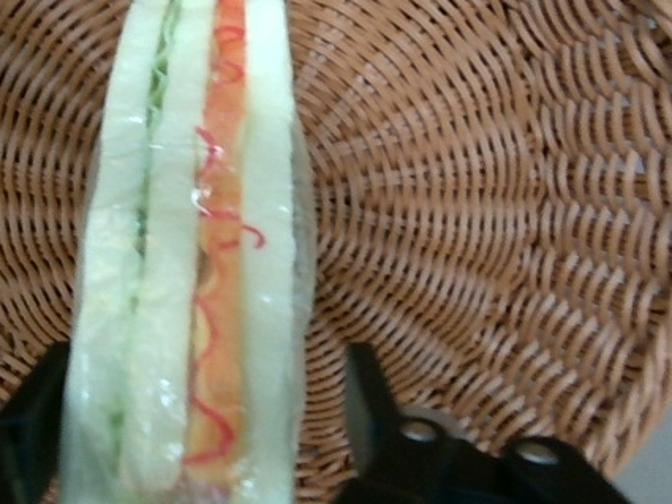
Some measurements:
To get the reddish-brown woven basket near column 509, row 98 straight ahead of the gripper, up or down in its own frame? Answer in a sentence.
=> To aim directly at the reddish-brown woven basket near column 509, row 98, the end effector must shift, in its own frame, up.
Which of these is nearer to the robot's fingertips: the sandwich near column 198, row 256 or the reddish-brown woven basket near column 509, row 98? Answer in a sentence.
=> Of the sandwich near column 198, row 256 and the reddish-brown woven basket near column 509, row 98, the one the claw is nearest to is the sandwich.
